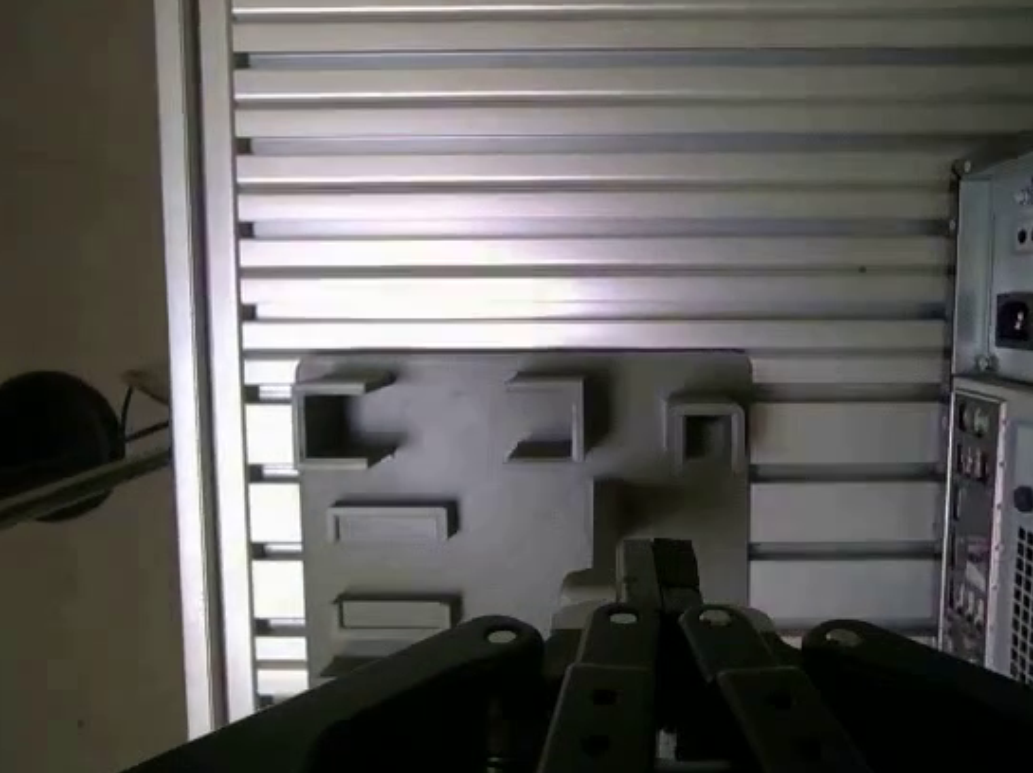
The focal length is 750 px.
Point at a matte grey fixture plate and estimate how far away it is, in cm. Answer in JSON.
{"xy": [469, 478], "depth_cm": 35.8}
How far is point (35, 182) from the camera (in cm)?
115.0
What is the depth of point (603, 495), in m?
0.36
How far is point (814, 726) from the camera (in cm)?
8.5
